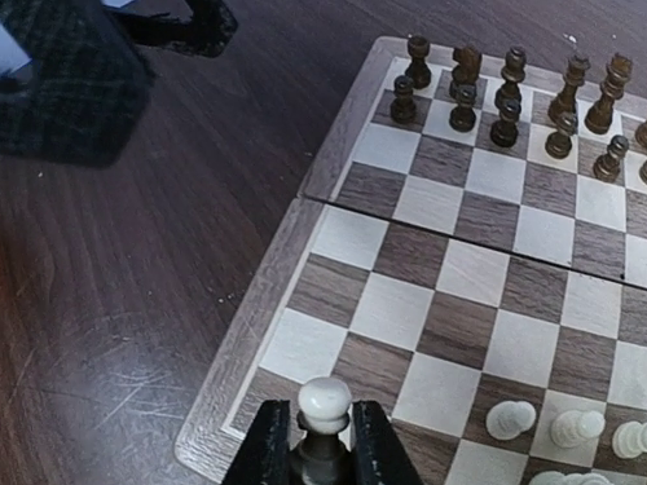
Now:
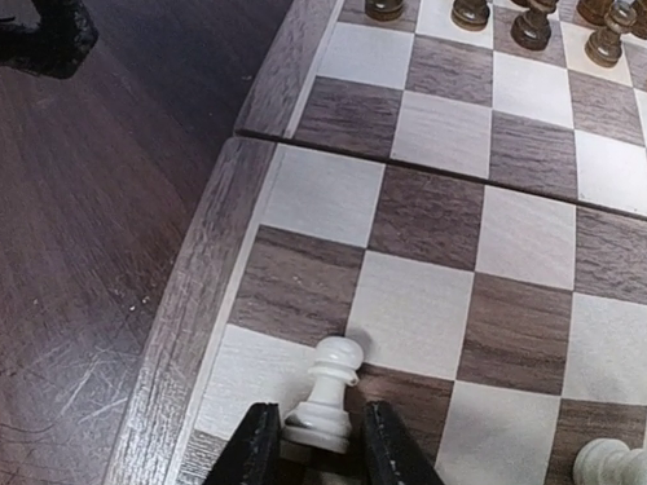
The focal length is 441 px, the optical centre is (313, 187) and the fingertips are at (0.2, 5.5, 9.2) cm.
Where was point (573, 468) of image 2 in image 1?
[486, 419]
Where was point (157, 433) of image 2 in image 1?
[235, 369]
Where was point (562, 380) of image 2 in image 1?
[483, 361]
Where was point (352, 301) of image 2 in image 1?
[359, 300]
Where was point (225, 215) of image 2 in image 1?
[289, 245]
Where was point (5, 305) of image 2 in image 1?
[125, 294]
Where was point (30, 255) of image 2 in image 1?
[147, 261]
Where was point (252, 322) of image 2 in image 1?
[300, 307]
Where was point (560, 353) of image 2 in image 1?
[484, 344]
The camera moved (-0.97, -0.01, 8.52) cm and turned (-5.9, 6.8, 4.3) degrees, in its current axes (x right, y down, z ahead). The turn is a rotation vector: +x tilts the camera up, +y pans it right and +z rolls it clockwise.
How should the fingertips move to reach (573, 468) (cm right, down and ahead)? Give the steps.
In image 1: (486, 419)
Lens distortion: too large to triangulate
Depth ≈ 8.4 cm
Right of the camera ≈ 6.8 cm
Down from the camera ≈ 7.3 cm
From the fingertips = (right, down, depth) - fingertips = (6.8, 7.3, 8.4) - (0.2, 5.5, 9.2) = (6.6, 1.8, -0.8) cm
Would the fingertips close on that exact spot? no
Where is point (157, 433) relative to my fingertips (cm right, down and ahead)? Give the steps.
In image 1: (235, 369)
Lens distortion: too large to triangulate
Depth ≈ 9.8 cm
Right of the camera ≈ -4.1 cm
Down from the camera ≈ 6.5 cm
From the fingertips = (right, down, depth) - fingertips = (-4.1, 6.5, 9.8) - (0.2, 5.5, 9.2) = (-4.3, 1.0, 0.6) cm
Would the fingertips close on that exact spot? maybe
